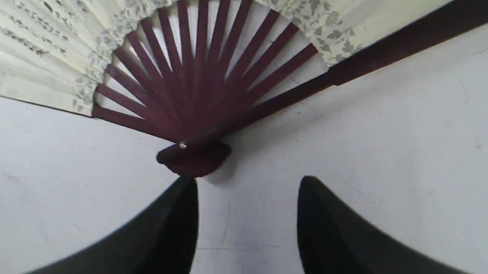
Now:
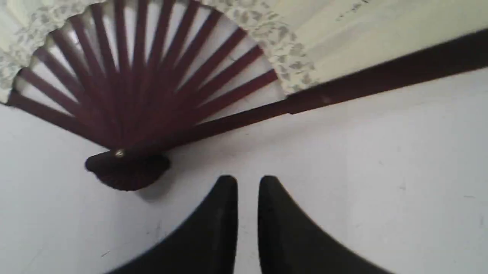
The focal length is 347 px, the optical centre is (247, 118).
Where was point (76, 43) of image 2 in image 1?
[136, 56]
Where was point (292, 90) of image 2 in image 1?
[335, 60]
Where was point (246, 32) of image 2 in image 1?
[279, 12]
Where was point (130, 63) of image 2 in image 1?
[182, 64]
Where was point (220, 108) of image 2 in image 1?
[268, 90]
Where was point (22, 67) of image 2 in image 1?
[98, 84]
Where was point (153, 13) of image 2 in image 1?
[194, 15]
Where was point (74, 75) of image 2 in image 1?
[138, 84]
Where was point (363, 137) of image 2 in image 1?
[420, 97]
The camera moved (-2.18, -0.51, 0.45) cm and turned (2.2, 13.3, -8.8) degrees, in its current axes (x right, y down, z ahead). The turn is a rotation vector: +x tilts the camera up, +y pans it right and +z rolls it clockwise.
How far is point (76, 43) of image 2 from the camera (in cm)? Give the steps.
In image 1: (136, 56)
Lens distortion: small
Without the rotation = (136, 56) rotated by (-2.2, -13.3, 8.8) degrees = (51, 39)
Shift in x = 51 - 76 = -25 px
Pixels from centre = 51 - 247 = -196 px
Depth = (focal length · move right - pixels from centre · move ahead) / shift = (347 · (-2.18) - (-196) · 0.45) / (-25) = (-756.46 - (-88.2)) / (-25) = -668.26 / (-25) = 26.7 cm
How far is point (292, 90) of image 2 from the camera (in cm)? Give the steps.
In image 1: (335, 60)
Lens distortion: small
Without the rotation = (335, 60) rotated by (-2.2, -13.3, 8.8) degrees = (259, 83)
Shift in x = 259 - 292 = -33 px
Pixels from centre = 259 - 247 = 12 px
Depth = (focal length · move right - pixels from centre · move ahead) / shift = (347 · (-2.18) - 12 · 0.45) / (-33) = (-756.46 - 5.4) / (-33) = -761.86 / (-33) = 23.1 cm
